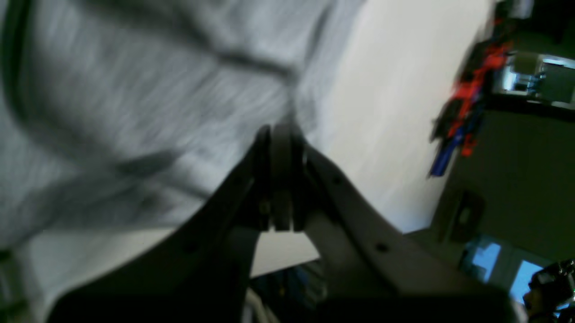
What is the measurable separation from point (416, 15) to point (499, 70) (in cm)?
38.7

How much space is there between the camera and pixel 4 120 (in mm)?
74

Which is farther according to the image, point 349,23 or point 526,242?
point 526,242

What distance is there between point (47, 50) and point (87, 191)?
5.1cm

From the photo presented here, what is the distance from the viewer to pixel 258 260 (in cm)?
19.4

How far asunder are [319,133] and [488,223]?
7.253ft

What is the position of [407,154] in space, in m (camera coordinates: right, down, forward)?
(0.196, -0.012, 0.404)

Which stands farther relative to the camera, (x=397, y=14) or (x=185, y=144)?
(x=397, y=14)

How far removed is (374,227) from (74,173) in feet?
0.349

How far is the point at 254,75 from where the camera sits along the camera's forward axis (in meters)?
0.135

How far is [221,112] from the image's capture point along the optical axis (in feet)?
0.419

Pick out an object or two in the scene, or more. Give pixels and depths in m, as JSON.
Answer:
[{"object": "T-shirt", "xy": [134, 89], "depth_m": 0.097}]

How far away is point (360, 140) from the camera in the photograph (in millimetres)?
259

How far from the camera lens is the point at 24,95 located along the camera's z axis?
0.247 ft

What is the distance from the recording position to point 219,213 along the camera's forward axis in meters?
0.068

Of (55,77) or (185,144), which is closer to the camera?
(55,77)

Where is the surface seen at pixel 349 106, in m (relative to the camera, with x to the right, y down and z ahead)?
(0.055, -0.050, 0.221)

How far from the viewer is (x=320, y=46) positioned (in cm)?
16.6
